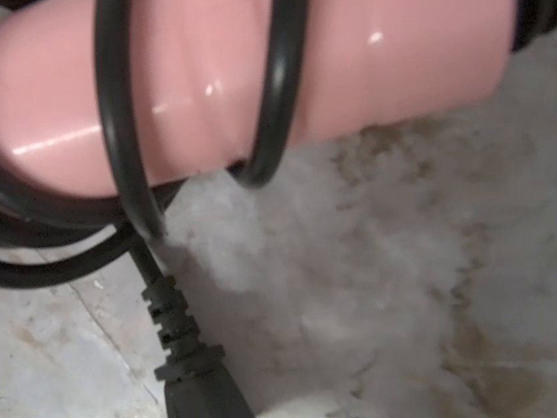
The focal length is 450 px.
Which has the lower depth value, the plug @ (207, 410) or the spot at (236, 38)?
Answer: The spot at (236, 38)
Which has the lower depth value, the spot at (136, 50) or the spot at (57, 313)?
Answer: The spot at (136, 50)
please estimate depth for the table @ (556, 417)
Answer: Roughly 4.1 inches
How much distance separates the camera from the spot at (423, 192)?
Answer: Roughly 4.2 inches
